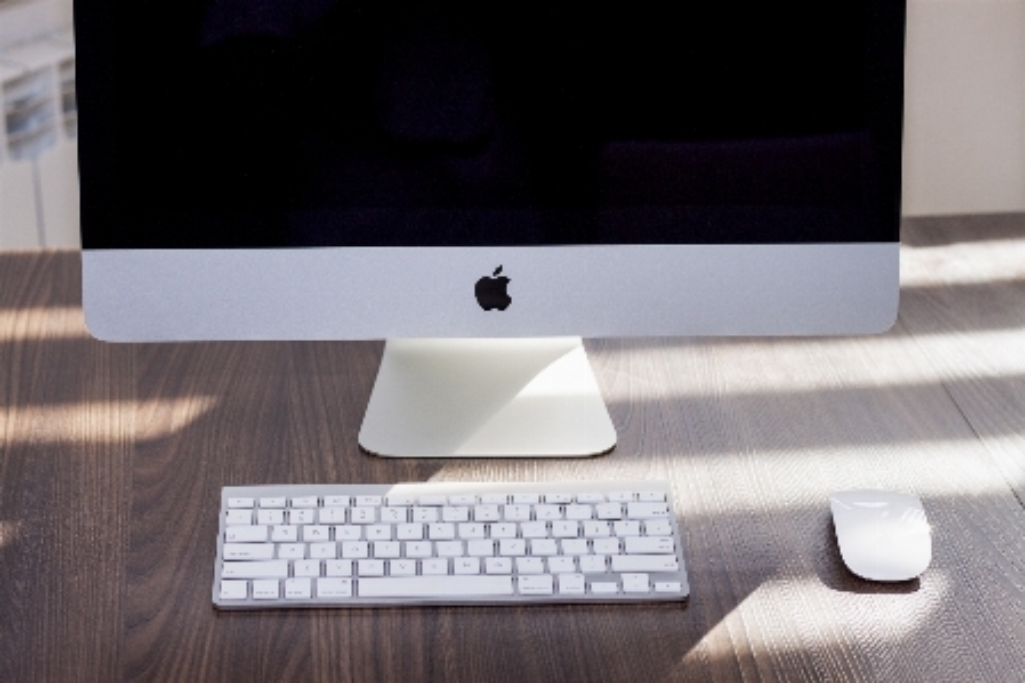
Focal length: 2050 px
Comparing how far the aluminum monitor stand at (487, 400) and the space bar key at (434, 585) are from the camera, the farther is the aluminum monitor stand.
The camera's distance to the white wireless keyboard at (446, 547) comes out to 4.0 feet.
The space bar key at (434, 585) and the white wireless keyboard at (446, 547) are 0.1 feet apart.
